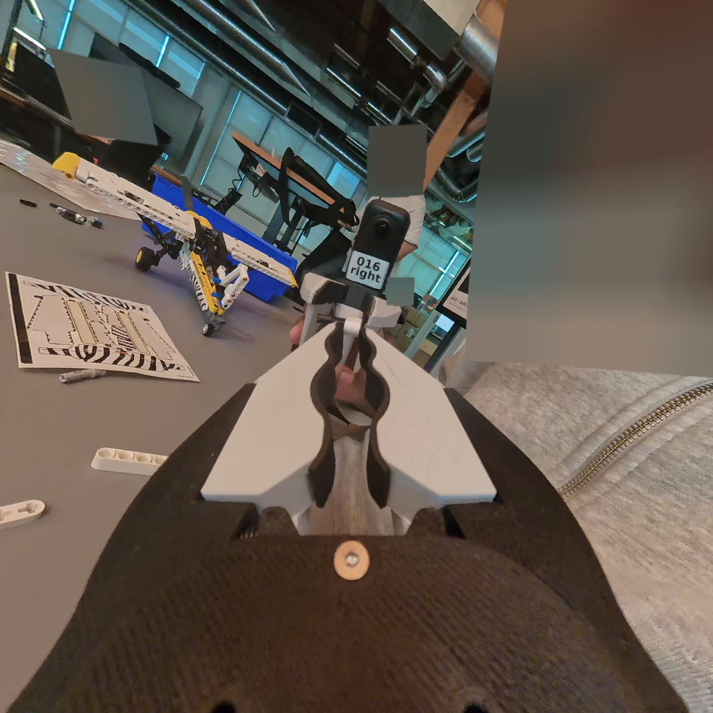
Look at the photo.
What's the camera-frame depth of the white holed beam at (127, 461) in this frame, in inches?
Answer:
5.9 in
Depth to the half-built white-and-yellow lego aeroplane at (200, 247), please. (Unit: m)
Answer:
0.373 m
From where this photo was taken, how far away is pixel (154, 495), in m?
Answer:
0.064 m
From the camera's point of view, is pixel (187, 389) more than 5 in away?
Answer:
yes
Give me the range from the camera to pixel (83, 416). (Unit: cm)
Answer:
16.8 cm
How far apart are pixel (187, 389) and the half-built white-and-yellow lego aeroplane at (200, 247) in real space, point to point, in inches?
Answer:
8.6 in
